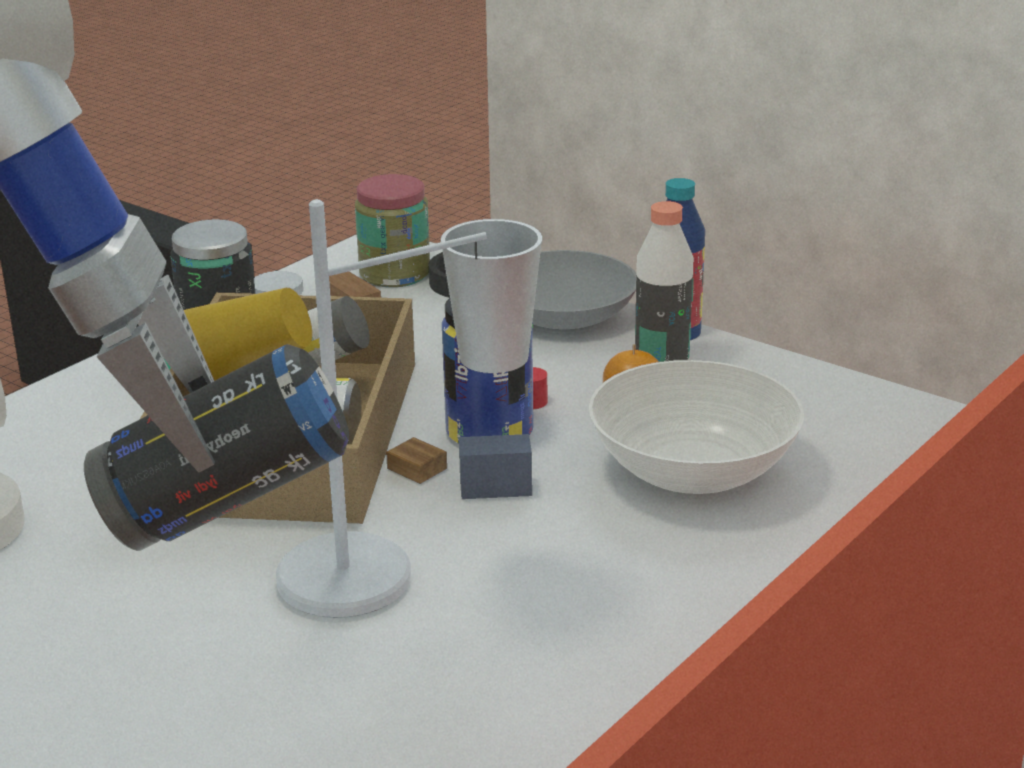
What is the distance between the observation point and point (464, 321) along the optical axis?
4.185 feet

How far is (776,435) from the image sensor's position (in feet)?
4.920

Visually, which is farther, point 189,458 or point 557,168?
point 557,168

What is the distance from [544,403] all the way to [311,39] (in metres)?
4.123

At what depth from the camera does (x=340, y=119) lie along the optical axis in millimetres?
4781

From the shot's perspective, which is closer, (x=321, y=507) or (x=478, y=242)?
(x=478, y=242)

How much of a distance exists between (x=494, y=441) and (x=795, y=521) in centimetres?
27.0

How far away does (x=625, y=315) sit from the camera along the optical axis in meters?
1.792

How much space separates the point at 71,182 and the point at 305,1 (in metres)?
5.256

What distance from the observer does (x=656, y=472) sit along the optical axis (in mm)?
1419

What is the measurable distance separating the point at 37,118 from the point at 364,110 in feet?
13.356

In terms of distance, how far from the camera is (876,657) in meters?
1.284

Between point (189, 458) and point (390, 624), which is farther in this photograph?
point (390, 624)

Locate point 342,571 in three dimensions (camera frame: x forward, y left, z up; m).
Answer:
(1.344, 0.137, -0.152)

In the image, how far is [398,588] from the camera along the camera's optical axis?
1326mm

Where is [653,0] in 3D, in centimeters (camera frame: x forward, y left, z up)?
(193.7, -16.5, 44.7)

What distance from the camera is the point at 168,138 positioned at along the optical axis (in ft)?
15.278

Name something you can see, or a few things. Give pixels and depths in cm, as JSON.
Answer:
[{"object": "bowl", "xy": [580, 288], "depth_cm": 183.4}, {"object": "cup", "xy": [493, 292], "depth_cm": 125.1}]
